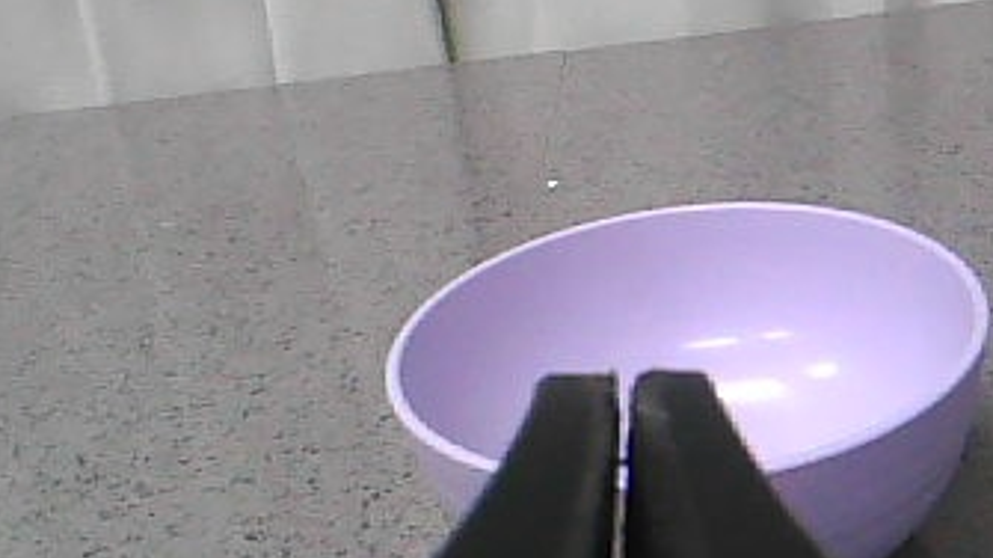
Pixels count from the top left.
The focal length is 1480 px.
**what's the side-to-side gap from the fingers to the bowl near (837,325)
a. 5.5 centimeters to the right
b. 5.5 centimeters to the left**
a

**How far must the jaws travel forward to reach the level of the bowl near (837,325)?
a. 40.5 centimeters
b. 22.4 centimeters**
b

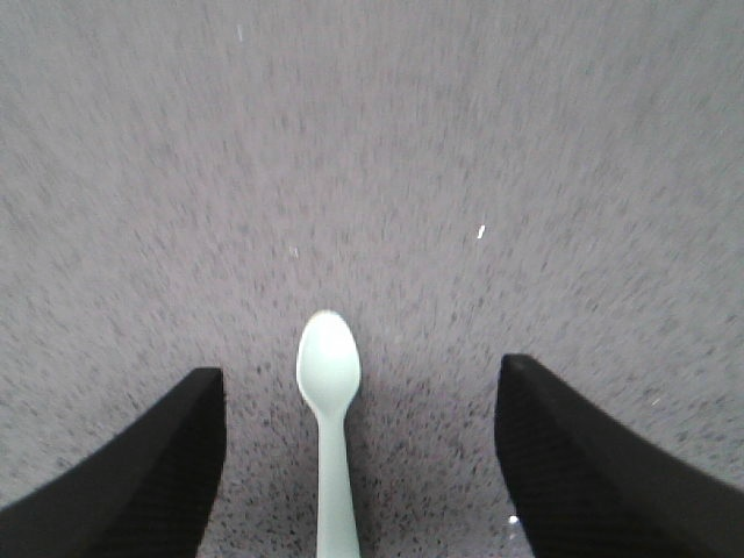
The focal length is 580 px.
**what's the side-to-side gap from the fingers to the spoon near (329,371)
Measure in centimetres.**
1.2 centimeters to the left

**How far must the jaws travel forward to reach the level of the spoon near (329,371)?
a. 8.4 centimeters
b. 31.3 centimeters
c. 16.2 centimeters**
c

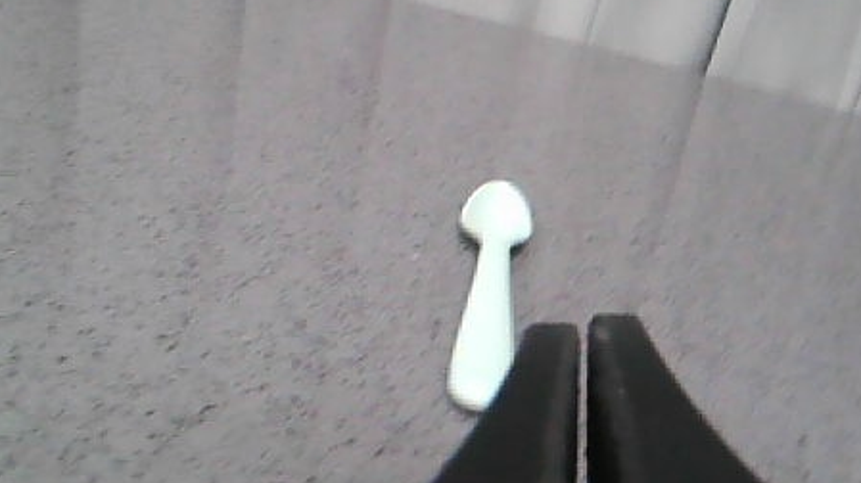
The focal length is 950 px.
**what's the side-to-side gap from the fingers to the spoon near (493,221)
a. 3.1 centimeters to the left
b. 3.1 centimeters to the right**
a

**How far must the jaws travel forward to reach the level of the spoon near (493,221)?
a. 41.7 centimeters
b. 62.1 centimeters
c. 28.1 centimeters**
c

